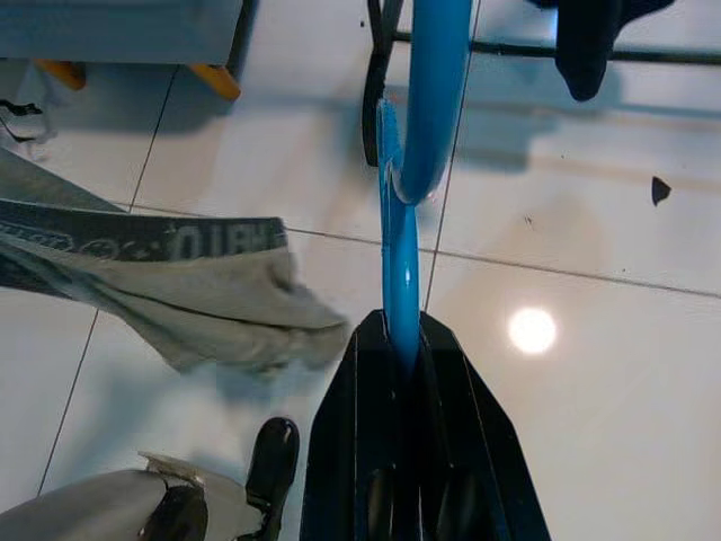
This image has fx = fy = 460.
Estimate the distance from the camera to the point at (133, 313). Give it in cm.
Roughly 23.2cm.
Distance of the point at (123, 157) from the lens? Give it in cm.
Approximately 85.1cm.
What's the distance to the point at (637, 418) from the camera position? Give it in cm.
60.1cm.
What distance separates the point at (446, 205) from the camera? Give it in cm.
About 71.8cm from the camera.
